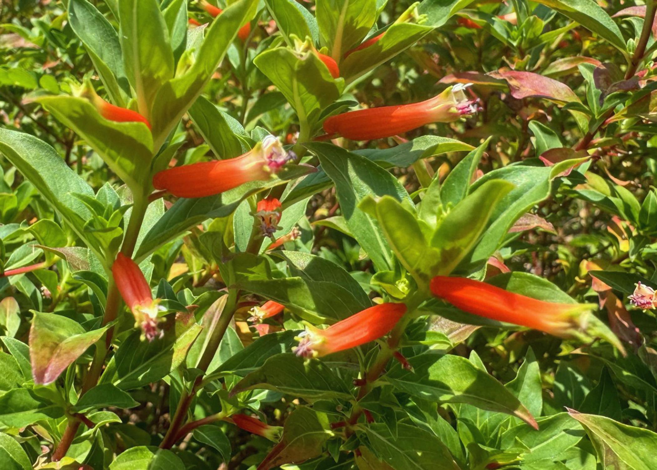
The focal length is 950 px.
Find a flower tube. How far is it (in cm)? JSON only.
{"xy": [509, 306], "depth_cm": 14.9}
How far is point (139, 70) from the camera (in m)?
0.150
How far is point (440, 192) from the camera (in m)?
0.163
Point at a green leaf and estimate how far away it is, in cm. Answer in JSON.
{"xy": [206, 210], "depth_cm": 16.1}
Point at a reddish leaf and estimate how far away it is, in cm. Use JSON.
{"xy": [535, 86], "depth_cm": 24.3}
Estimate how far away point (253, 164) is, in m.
0.156
